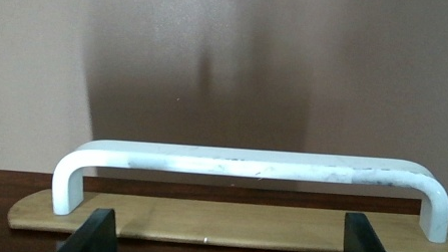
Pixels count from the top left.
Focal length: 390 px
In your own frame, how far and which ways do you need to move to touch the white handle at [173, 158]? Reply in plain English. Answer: Using the gripper's own axes, the move from the fingertips to the white handle at [173, 158] is 2.4cm left, 2.8cm up and 0.0cm back.
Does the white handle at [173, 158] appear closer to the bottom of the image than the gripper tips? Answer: No.
